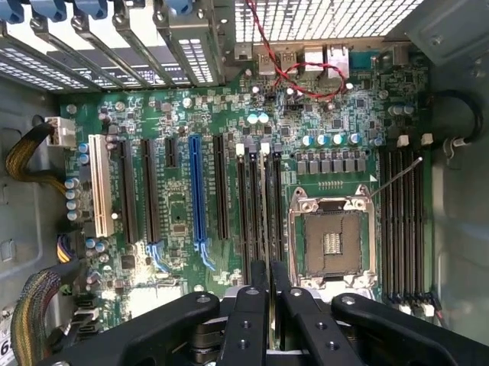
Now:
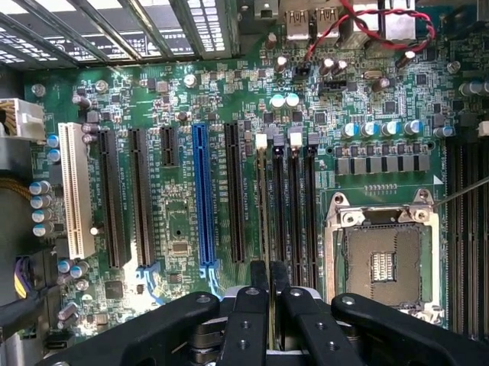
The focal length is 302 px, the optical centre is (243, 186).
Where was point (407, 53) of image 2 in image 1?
[347, 85]
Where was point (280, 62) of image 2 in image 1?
[254, 91]
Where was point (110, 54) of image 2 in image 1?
[126, 82]
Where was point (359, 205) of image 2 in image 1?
[314, 197]
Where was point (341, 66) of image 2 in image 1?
[299, 94]
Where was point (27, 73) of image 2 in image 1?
[62, 96]
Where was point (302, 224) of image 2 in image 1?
[272, 211]
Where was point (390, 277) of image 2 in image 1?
[338, 251]
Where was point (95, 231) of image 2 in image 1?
[116, 216]
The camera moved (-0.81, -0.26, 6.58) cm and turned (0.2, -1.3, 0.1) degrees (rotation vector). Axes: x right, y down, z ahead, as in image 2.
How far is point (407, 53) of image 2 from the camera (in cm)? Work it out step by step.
Match in image 1: (347, 85)
Lens distortion: small
Without the rotation = (347, 85) rotated by (-0.2, 1.3, -0.1) degrees = (354, 85)
Shift in x = 354 - 407 = -53 px
Pixels from centre = 354 - 243 = 111 px
Depth = (focal length * move right - pixels from centre * move ahead) / shift = (302 * (-0.81) - 111 * 6.58) / (-53) = (-244.62 - 730.38) / (-53) = -975 / (-53) = 18.4 cm
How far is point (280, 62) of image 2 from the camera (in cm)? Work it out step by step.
Match in image 1: (254, 91)
Lens distortion: small
Without the rotation = (254, 91) rotated by (-0.2, 1.3, -0.1) degrees = (261, 92)
Shift in y = 92 - 62 = 30 px
Pixels from centre = 92 - 186 = -94 px
Depth = (focal length * move down - pixels from centre * move ahead) / shift = (302 * (-0.26) - (-94) * 6.58) / 30 = (-78.52 - (-618.52)) / 30 = 540 / 30 = 18.0 cm
